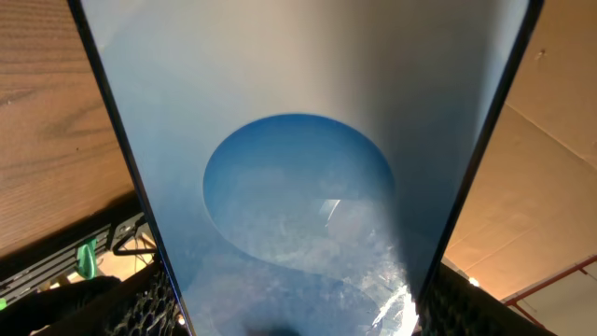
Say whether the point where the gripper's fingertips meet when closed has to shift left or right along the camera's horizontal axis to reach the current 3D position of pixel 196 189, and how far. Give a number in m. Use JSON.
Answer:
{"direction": "left", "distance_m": 0.024}

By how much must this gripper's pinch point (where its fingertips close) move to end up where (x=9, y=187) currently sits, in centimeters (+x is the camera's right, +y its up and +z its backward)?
(-24.2, 1.8, -15.5)

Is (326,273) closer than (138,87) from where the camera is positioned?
No

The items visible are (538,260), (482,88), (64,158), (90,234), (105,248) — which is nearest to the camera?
(482,88)

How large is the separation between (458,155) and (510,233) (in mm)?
881

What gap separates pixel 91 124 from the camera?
27.4 cm

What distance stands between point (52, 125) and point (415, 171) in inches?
11.32

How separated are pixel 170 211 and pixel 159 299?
1.26 inches

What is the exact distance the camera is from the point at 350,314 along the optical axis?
0.293ft

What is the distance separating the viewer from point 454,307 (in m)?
0.079

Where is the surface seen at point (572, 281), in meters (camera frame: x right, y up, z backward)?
(2.320, -0.964, -2.564)

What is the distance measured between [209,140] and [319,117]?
0.081 feet

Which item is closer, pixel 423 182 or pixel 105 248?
pixel 423 182

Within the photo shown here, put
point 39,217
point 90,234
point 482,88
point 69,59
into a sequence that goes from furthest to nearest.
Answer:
point 90,234 → point 39,217 → point 69,59 → point 482,88

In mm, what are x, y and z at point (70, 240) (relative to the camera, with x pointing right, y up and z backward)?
(-270, -84, -351)

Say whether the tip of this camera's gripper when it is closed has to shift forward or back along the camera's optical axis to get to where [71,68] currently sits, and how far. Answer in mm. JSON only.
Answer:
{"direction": "forward", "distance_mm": 128}

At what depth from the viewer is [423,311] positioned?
8.7 cm

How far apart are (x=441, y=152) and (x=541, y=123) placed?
30.66 inches

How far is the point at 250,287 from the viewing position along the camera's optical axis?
0.086 metres

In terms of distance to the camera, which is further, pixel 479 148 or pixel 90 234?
pixel 90 234

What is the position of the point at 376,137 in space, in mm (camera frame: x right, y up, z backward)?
(16, 7, -66)

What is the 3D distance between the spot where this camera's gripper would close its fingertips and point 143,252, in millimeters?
456

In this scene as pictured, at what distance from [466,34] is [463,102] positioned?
0.043 feet

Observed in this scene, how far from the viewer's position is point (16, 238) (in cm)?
29.7

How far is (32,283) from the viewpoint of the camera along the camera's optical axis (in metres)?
0.340

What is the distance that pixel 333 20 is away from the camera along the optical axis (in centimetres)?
5.5

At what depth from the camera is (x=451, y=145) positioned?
0.214 ft
